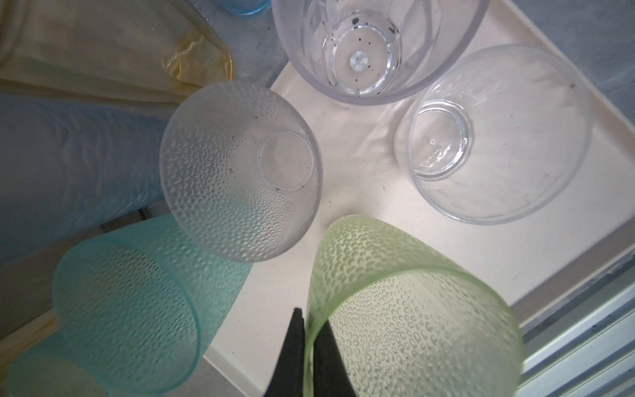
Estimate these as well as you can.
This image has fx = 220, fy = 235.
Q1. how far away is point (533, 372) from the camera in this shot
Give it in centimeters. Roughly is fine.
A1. 20

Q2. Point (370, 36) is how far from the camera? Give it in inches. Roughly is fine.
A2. 7

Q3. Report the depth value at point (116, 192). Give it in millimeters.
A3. 134

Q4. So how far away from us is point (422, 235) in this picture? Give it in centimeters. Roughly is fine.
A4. 19

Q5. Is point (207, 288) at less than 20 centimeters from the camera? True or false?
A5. True

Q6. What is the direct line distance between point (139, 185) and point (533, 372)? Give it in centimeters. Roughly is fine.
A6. 36

